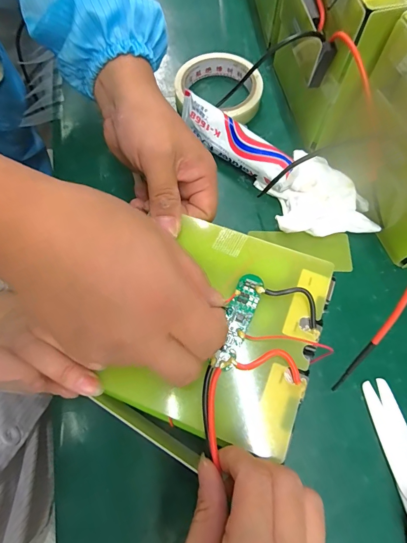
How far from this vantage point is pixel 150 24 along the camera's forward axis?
250mm

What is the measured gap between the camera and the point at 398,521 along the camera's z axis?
0.783ft

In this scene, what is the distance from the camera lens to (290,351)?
0.697 ft

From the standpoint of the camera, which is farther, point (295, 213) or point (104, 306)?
point (295, 213)

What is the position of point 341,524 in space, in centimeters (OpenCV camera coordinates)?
(9.9, 18.1, 23.8)

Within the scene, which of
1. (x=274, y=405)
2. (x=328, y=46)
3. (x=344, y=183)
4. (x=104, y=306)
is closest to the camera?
(x=104, y=306)

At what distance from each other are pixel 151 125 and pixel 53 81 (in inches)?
10.26

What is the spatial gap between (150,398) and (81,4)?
0.271m

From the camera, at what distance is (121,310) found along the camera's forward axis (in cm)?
15.0

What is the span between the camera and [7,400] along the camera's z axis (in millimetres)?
325

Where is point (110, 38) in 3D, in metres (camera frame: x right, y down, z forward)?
(-0.068, -0.169, 0.242)

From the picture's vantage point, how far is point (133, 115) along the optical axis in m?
0.233

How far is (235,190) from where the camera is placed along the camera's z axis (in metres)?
0.348

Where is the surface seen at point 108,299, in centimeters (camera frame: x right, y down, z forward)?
(-4.3, 1.3, 14.9)

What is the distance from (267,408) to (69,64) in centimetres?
28.6

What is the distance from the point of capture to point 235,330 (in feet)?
0.704

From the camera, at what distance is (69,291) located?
15.3 centimetres

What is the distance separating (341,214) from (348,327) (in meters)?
0.104

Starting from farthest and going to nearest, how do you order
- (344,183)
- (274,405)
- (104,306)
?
1. (344,183)
2. (274,405)
3. (104,306)

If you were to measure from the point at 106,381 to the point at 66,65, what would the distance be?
0.238 m

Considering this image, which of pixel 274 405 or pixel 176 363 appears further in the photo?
pixel 274 405

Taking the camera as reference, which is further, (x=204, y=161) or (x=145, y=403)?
(x=204, y=161)

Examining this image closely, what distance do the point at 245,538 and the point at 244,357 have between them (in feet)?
0.302
